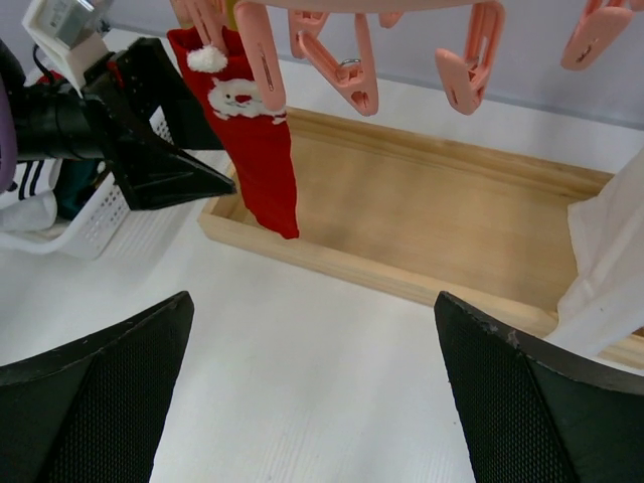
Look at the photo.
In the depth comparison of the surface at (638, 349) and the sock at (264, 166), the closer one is the sock at (264, 166).
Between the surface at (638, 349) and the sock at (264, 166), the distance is 0.43m.
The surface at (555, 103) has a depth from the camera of 0.66m.
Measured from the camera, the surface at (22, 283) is 0.56m away.
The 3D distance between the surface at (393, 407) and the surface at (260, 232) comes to 0.27m.
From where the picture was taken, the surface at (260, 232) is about 0.51m away.
